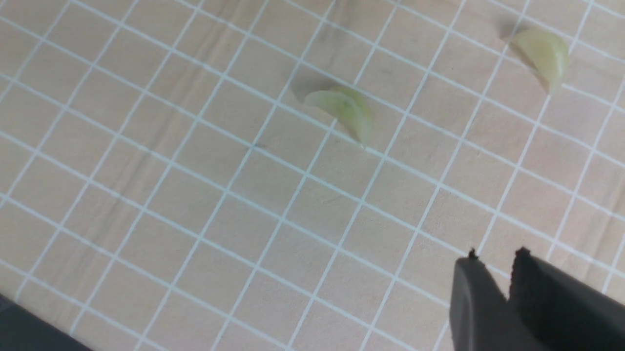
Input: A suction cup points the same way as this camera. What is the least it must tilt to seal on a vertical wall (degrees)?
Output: 79 degrees
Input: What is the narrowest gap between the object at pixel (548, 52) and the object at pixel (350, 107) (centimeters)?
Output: 13.1 cm
